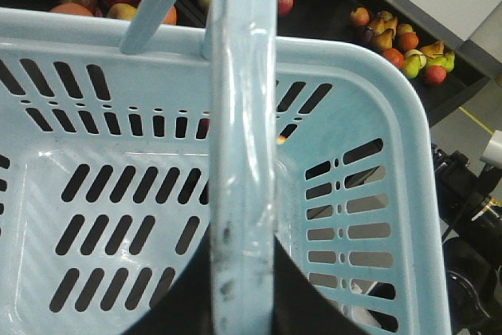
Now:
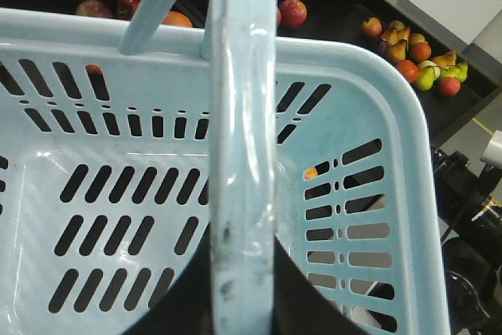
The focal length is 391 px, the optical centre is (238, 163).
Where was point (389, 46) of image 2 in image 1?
[375, 35]
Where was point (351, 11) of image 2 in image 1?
[340, 2]
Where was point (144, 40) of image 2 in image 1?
moved
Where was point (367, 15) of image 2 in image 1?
[355, 5]
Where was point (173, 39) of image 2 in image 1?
moved
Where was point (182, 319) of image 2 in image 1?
on the gripper
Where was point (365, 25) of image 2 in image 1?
[352, 14]
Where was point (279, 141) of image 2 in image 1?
hidden
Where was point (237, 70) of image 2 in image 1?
moved
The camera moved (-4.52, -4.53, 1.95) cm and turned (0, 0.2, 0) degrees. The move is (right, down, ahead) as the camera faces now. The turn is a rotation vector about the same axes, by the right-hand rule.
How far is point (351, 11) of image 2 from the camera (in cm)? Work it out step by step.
In image 1: (340, 2)
Lens distortion: small
Without the rotation = (340, 2) rotated by (0, -0.2, 0) degrees = (339, 2)
Parallax in x = 339 − 351 = -12 px
Pixels from centre = 339 − 238 = 101 px
Depth = (focal length × move right − pixels from centre × move ahead) ÷ parallax = (391 × (-4.52) − 101 × 1.95) ÷ (-12) = (-1767.32 − 196.95) ÷ (-12) = -1964.27 ÷ (-12) = 163.7 cm
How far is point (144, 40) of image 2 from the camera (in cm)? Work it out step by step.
In image 1: it moved, so can't triangulate
Depth ≈ 18.9 cm
